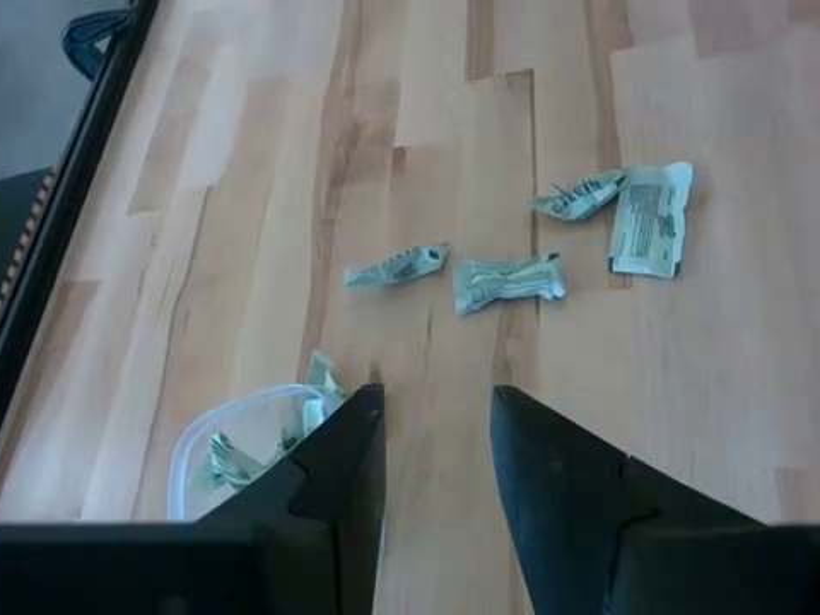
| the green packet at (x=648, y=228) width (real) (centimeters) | 3.1 |
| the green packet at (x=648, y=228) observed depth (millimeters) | 263 |
